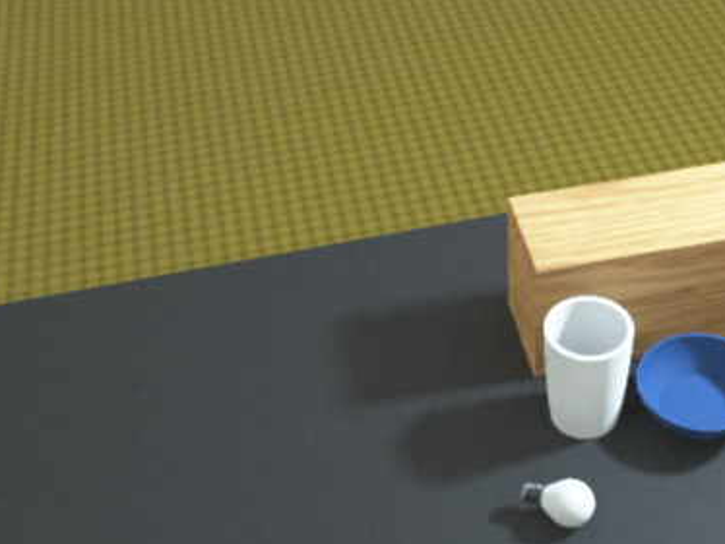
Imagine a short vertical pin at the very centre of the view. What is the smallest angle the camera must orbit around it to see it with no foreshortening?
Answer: 43°
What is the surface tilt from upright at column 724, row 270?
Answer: 0°
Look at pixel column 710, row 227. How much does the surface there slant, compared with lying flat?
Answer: 0°
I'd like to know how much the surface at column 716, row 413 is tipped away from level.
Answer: 0°
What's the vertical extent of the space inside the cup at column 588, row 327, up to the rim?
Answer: 70 mm
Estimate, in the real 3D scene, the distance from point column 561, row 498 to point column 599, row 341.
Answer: 110 mm
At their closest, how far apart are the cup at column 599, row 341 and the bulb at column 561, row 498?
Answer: 44 mm
